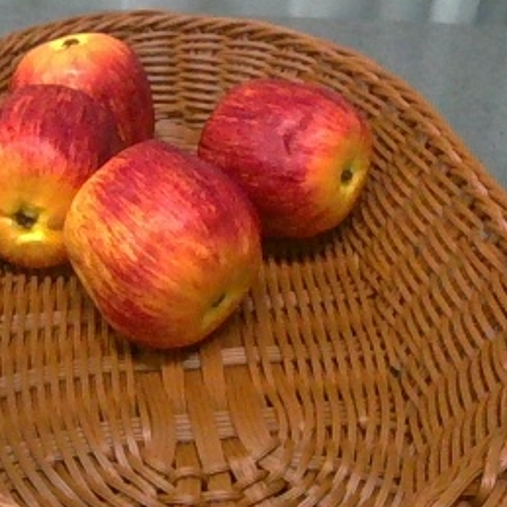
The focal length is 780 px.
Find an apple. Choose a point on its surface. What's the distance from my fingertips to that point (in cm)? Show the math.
Where the fingertips would meet: at (218, 319), depth ≈ 10.2 cm
Apple: at (161, 231), depth ≈ 25.9 cm
Forward = object depth − fingertip depth = 25.9 − 10.2 = 15.7 cm
Right of the fingertips ≈ -0.5 cm
Down from the fingertips ≈ 0.4 cm
Distance = √(forward² + right² + down²) = √(15.7² + (-0.5)² + 0.4²) = 15.7 cm
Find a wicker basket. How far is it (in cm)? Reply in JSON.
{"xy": [327, 457], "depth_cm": 24.9}
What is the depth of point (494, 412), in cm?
22.1
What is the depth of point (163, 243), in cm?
25.7
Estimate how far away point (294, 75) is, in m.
0.421
